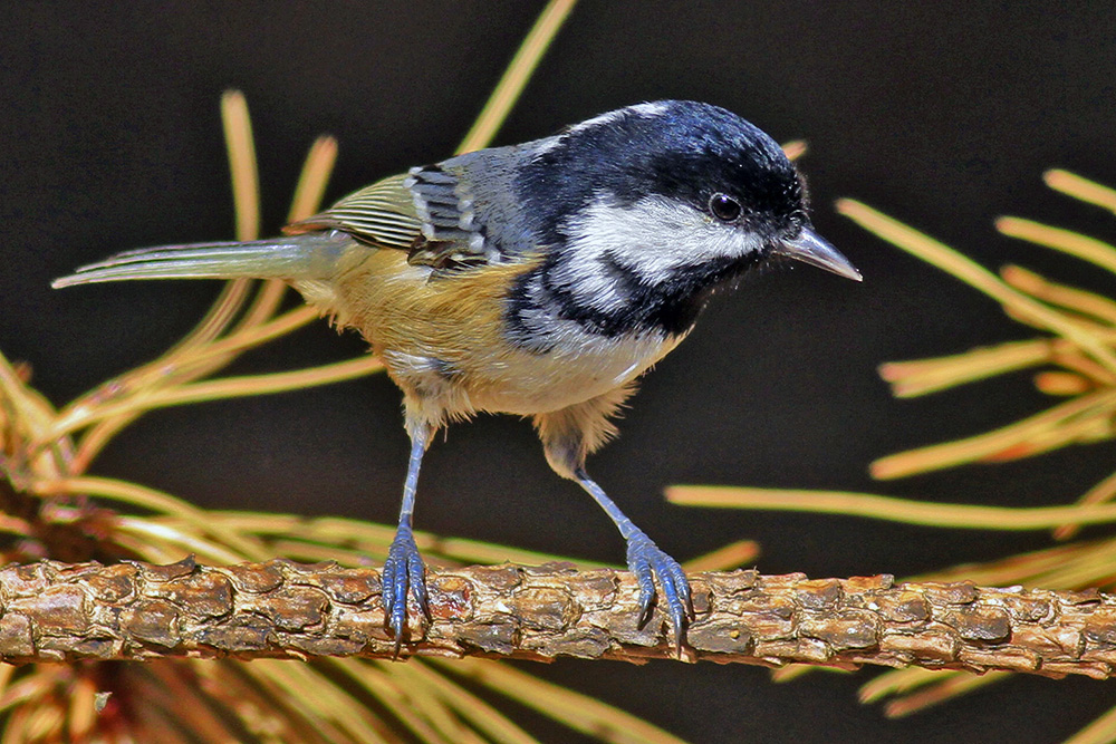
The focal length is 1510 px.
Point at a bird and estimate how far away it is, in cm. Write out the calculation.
Location: (532, 284)
Opposite edges: (53, 284), (806, 218)
Size in pixels = √((806 − 53)² + (284 − 218)²) = 756 px
Physical size ≈ 9.3 cm
Distance = focal length × physical size / size in pixels = 1510 × 9.3 / 756 = 18.6 cm
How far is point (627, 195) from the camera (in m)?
0.182
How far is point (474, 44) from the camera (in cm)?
21.6
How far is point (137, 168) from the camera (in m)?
0.218
